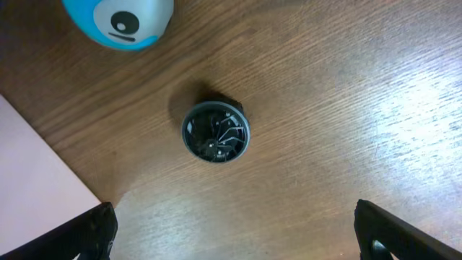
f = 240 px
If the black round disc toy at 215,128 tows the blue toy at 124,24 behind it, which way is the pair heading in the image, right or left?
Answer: Right.
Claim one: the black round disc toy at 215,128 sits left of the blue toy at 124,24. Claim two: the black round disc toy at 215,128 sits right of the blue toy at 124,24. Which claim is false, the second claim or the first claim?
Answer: The first claim.
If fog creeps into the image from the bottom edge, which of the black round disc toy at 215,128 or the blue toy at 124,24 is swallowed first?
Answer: The black round disc toy.
